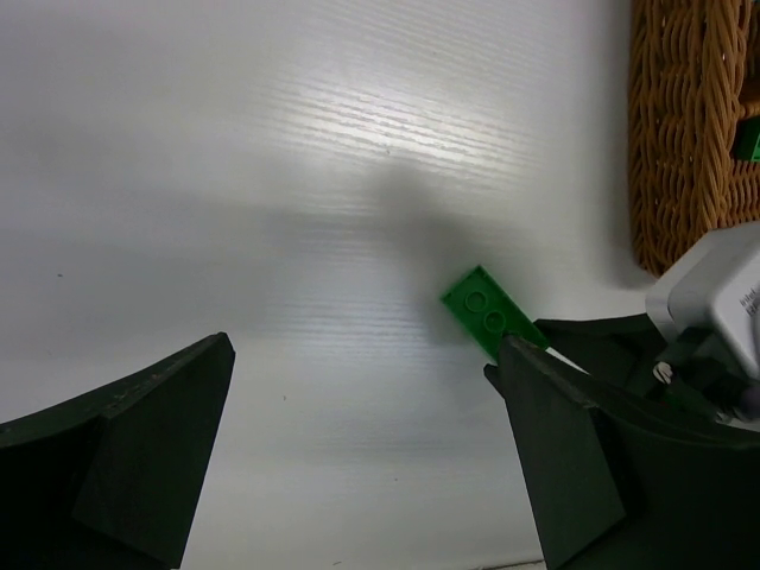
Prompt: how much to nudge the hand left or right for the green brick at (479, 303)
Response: Right by 6.3 centimeters

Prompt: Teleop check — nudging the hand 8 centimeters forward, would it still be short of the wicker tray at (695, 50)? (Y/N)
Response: Y

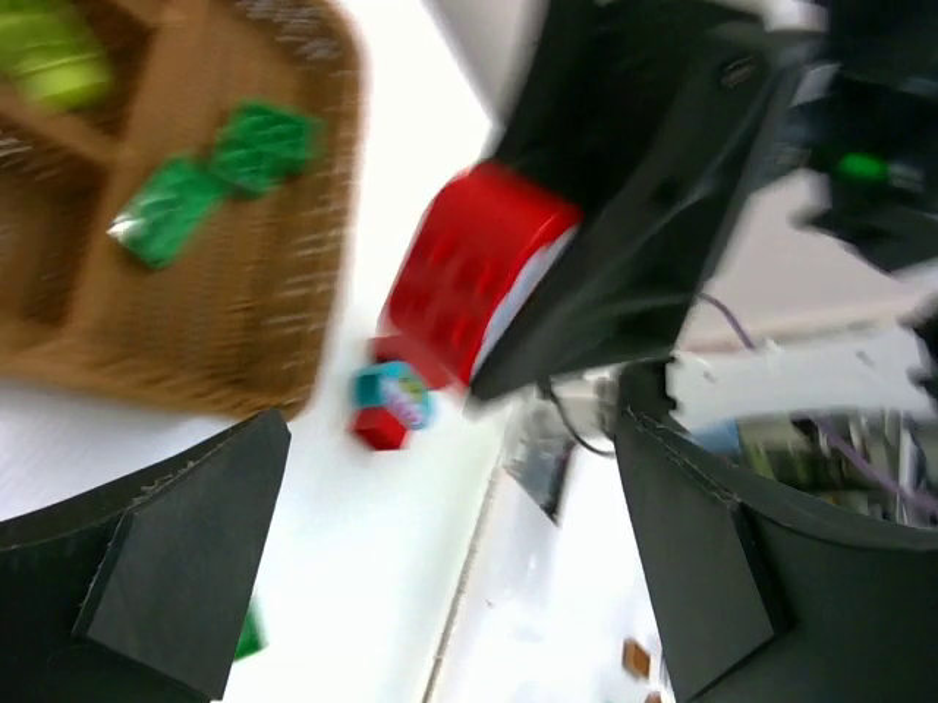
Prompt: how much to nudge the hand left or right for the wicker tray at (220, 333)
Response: Left by 14.3 centimeters

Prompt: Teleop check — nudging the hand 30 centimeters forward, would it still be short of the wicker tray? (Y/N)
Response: N

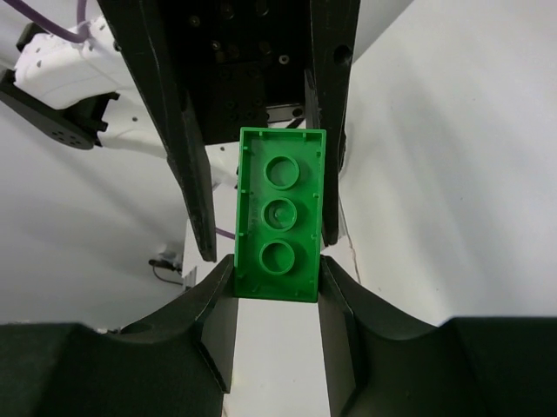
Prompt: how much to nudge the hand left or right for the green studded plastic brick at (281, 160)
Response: Right by 0.2 centimeters

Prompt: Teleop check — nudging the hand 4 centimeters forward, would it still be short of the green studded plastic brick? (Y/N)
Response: N

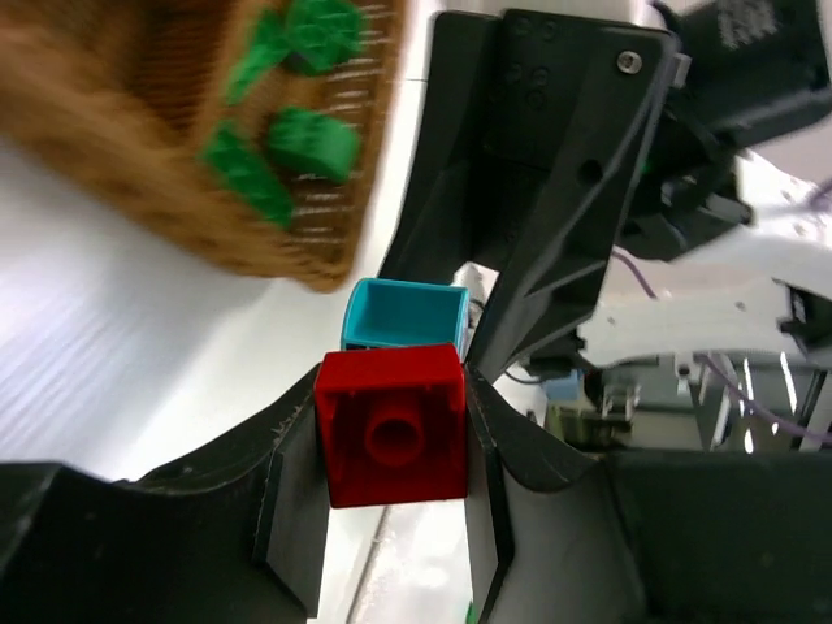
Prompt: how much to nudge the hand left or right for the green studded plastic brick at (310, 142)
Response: Left by 5.7 centimeters

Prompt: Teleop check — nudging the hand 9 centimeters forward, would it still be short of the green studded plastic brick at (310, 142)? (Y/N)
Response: Y

